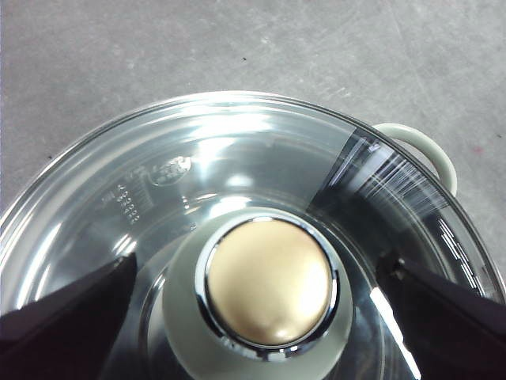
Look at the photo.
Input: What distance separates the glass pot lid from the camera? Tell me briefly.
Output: 20.6 cm from the camera.
